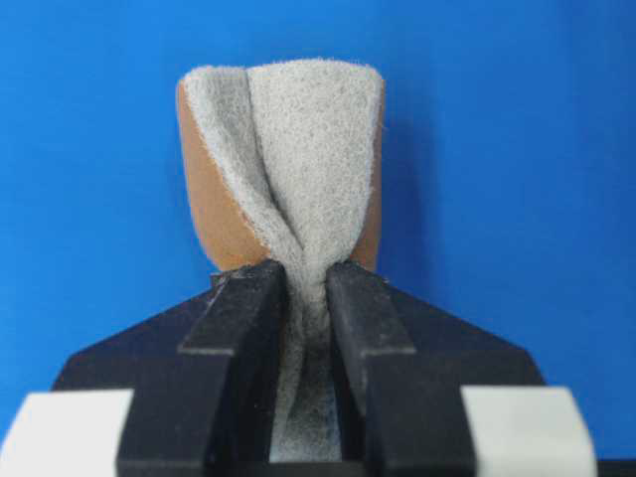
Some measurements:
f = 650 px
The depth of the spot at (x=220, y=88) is 156 mm.
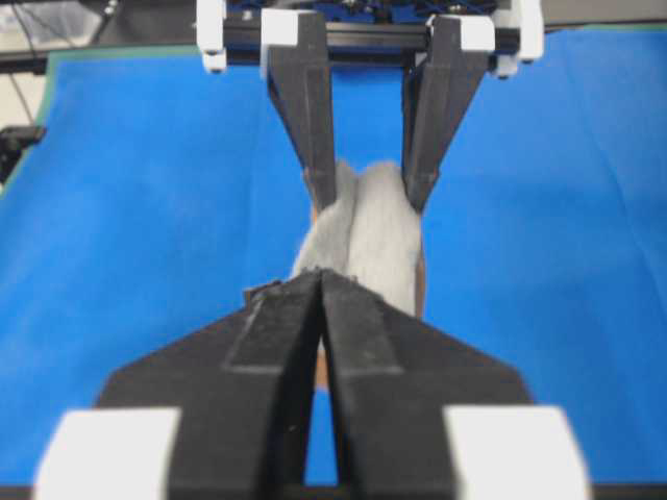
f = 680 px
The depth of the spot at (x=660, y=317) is 434 mm.
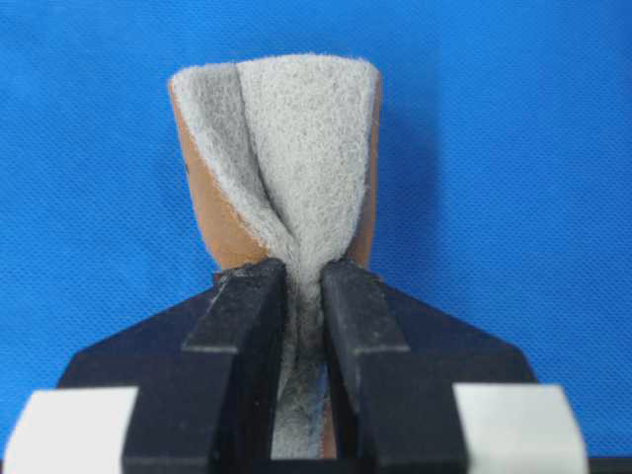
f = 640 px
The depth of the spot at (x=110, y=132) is 180 mm.
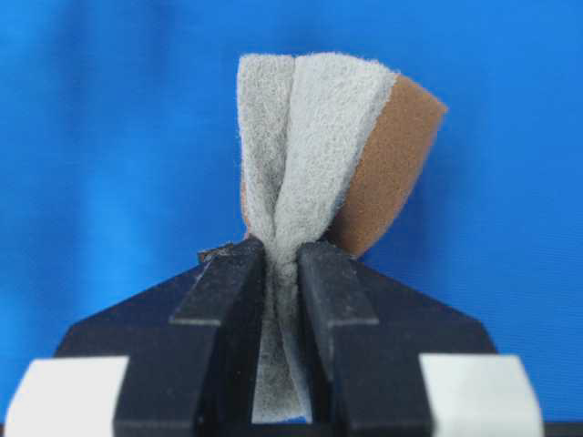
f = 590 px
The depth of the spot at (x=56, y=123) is 191 mm.
